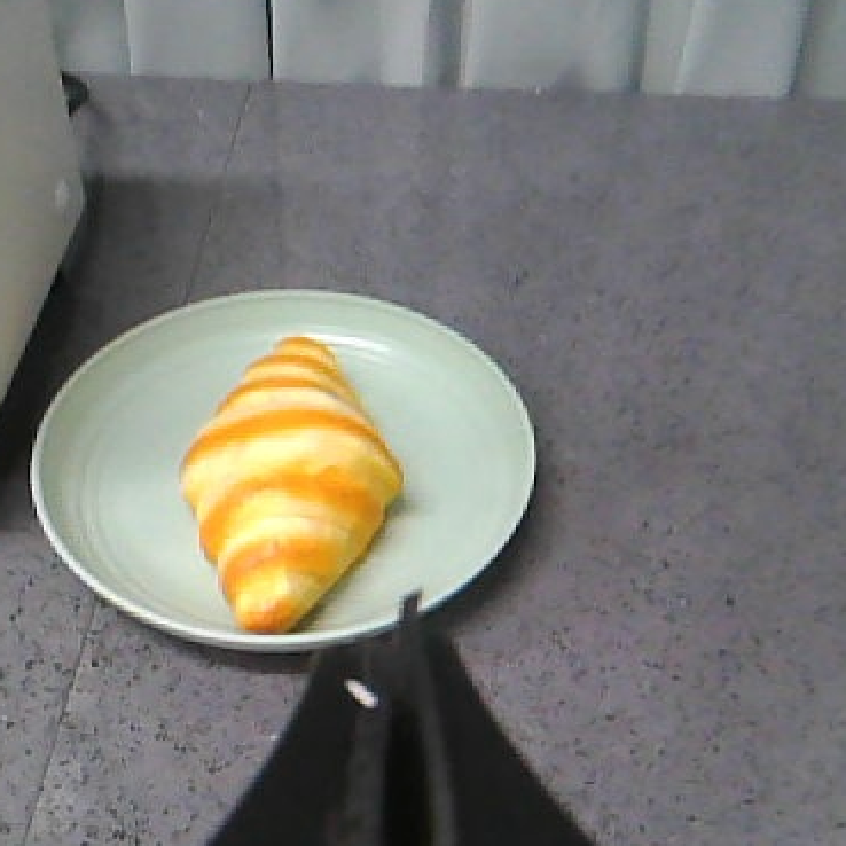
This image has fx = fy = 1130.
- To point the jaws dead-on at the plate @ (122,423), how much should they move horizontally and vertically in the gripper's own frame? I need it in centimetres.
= left by 10.8; down by 9.6
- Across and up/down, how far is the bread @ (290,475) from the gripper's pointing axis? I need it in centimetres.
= left by 3.2; down by 8.9
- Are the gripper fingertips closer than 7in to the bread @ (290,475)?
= no
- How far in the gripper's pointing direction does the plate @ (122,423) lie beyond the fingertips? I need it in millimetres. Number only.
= 345
